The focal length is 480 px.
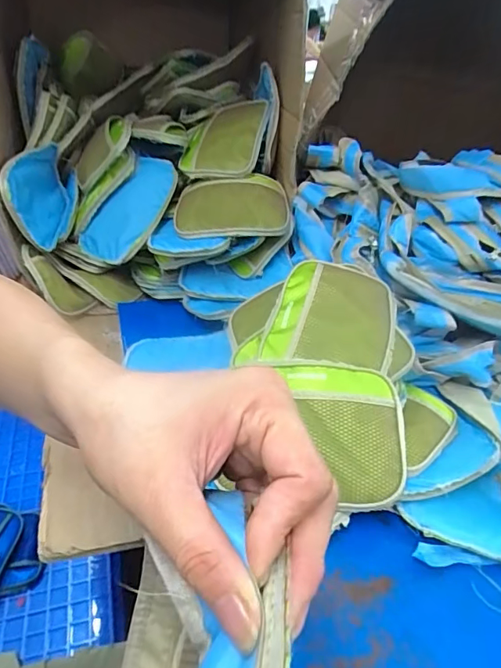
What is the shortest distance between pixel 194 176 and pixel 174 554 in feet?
2.314

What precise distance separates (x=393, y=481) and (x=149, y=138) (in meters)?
0.637

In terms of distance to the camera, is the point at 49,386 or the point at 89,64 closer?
the point at 49,386

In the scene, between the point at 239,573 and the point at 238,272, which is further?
the point at 238,272

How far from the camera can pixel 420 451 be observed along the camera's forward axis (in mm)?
493

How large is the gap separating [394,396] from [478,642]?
21.6cm

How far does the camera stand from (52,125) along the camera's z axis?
0.803 m

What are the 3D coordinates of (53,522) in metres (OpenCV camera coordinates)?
(-0.199, 0.190, 0.483)

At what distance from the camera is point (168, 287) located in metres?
0.791

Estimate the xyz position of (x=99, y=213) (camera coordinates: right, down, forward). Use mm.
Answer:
(-257, -204, 810)

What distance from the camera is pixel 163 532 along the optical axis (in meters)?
0.181

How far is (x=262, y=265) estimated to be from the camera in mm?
787

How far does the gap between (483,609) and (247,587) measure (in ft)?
1.154

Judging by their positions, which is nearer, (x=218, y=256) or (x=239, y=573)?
(x=239, y=573)

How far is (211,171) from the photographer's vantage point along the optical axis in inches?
30.81

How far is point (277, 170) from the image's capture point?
0.821 metres

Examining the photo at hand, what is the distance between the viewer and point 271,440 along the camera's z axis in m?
0.188

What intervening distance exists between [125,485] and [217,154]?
0.697m

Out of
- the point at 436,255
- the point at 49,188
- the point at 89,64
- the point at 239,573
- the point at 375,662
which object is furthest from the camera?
the point at 89,64

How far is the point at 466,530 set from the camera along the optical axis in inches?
17.99

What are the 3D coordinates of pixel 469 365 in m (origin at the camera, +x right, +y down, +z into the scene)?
(0.257, 0.037, 0.560)

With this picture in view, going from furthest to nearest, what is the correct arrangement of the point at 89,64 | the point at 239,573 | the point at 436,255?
the point at 89,64
the point at 436,255
the point at 239,573

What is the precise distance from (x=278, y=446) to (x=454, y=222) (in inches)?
24.78
